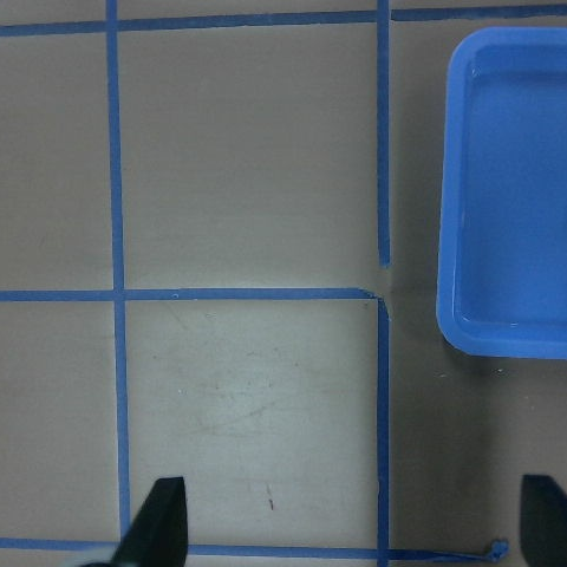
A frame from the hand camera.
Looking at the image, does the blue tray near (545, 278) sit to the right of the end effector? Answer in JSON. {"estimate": true}
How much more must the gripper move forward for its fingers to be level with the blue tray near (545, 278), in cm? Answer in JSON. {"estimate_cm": 32.4}
